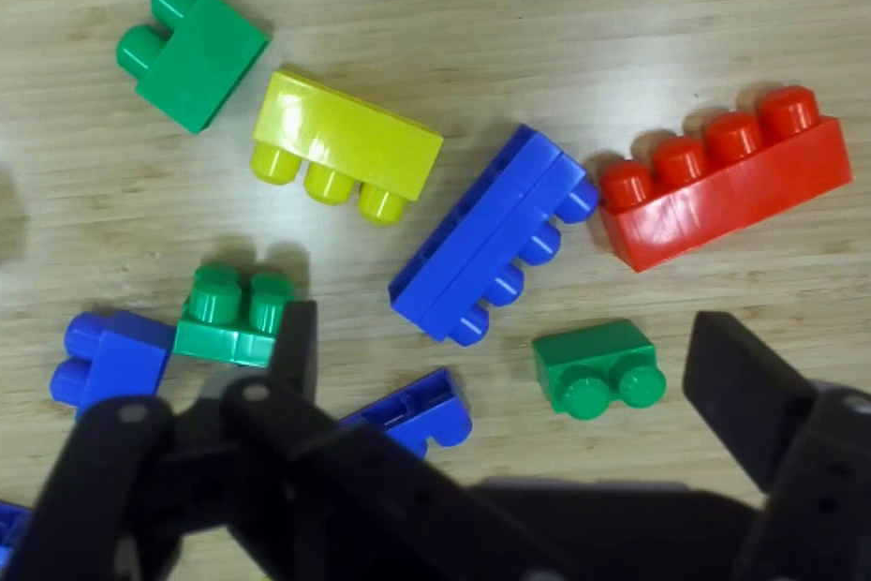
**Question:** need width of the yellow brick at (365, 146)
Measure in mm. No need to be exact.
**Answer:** 59

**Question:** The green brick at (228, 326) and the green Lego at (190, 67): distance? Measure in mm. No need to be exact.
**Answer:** 133

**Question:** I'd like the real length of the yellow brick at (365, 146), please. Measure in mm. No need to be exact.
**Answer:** 94

